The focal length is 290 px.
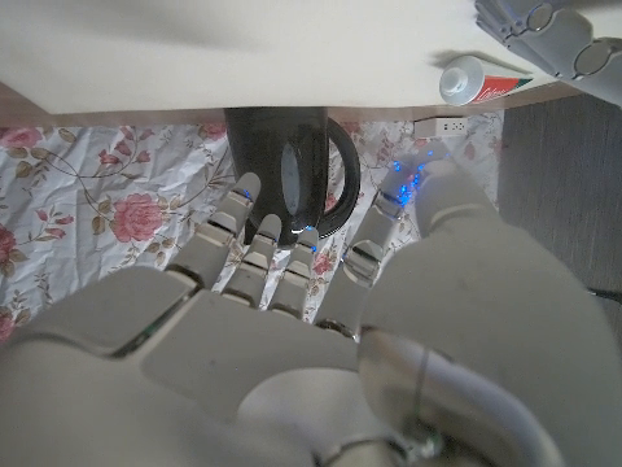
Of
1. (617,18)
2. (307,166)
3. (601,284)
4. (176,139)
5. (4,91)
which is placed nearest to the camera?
(617,18)

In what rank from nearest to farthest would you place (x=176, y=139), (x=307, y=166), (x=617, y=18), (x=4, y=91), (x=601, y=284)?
(x=617, y=18), (x=4, y=91), (x=307, y=166), (x=176, y=139), (x=601, y=284)

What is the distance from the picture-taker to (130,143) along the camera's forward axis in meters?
0.507

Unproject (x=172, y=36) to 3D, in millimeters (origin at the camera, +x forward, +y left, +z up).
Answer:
(168, 79, 104)

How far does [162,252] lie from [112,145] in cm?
19.0

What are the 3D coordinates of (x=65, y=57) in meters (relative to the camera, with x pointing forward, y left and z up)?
(0.178, 0.151, 0.099)

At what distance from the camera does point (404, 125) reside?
81.2 cm

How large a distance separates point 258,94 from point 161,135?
12.30 inches

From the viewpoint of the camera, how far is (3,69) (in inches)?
7.24

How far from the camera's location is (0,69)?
7.22 inches

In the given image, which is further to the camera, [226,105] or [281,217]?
[281,217]

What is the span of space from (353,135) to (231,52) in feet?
1.822

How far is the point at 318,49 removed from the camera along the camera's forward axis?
0.698 ft

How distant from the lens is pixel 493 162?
3.105 feet

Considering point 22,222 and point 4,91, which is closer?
point 4,91

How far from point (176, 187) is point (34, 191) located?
0.683 feet

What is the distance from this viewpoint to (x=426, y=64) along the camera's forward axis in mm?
276

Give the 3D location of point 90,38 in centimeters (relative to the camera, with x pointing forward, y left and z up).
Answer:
(15.9, 12.1, 9.8)

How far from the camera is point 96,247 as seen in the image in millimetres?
500

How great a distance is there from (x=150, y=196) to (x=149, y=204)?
1.4 cm

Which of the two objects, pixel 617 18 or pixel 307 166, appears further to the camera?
pixel 307 166

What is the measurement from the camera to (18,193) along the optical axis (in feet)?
1.461

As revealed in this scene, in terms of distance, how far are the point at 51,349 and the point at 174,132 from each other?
0.559m
